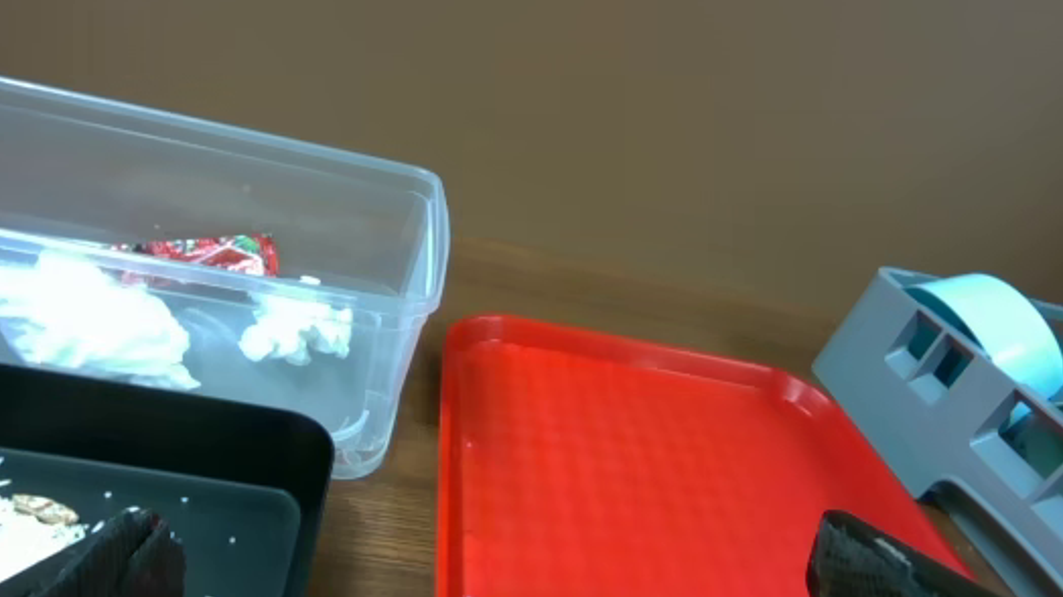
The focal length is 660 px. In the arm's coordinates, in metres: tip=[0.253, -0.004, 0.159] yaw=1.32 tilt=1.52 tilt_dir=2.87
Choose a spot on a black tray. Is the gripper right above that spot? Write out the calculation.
Black tray: at (96, 439)
Where the gripper would land: below the image
Error right in the image ≈ -0.144 m
Error up in the image ≈ 0.161 m
Image right, in the arm's axes = (cos(yaw), sin(yaw)) = (cos(1.32), sin(1.32)) = (0.248, 0.969)
Image up, in the arm's axes = (-sin(yaw), cos(yaw)) = (-0.969, 0.248)
Move = error right × image right + error up × image up = -0.144 × (0.248, 0.969) + 0.161 × (-0.969, 0.248) = (-0.192, -0.100) m
Target = tip + move = (0.253, -0.004) + (-0.192, -0.100) = (0.061, -0.104) m
Length of the move = √((-0.192)² + (-0.100)²) = 0.216 m
Lined up (within 0.02 m)? 0.216 ≥ 0.02, so no
